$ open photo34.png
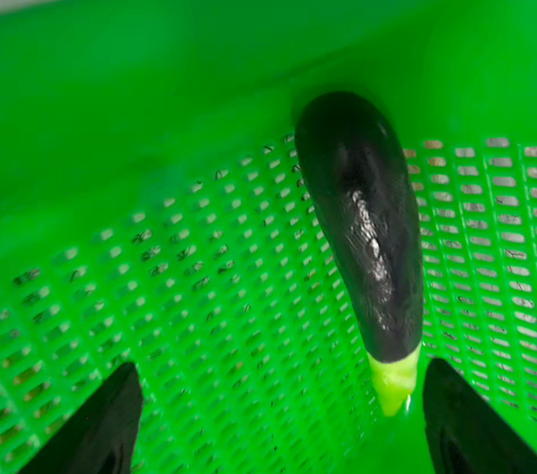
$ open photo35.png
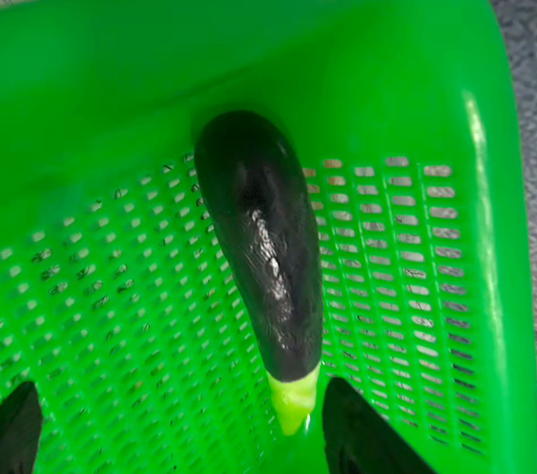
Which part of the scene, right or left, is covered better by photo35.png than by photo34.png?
right

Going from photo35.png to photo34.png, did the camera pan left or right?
left

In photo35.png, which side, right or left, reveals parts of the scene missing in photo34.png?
right

